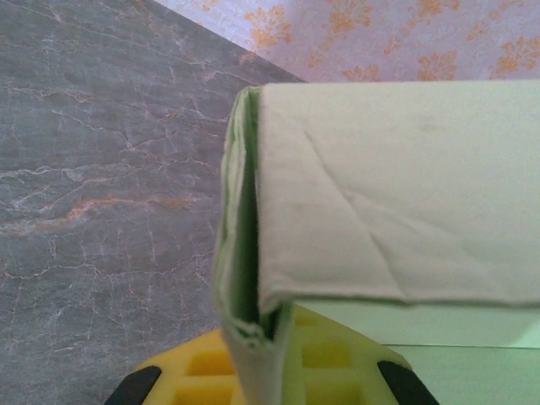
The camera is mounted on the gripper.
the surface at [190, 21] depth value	38.0 cm
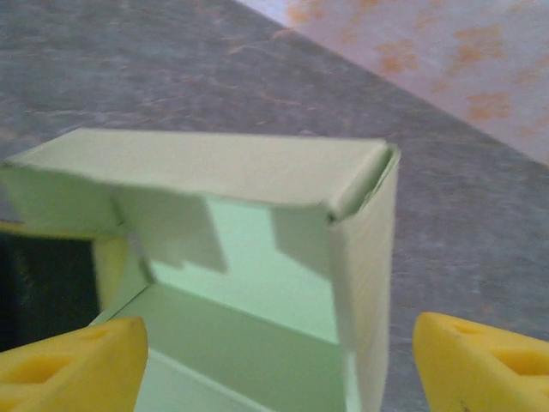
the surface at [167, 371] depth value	16.0 cm
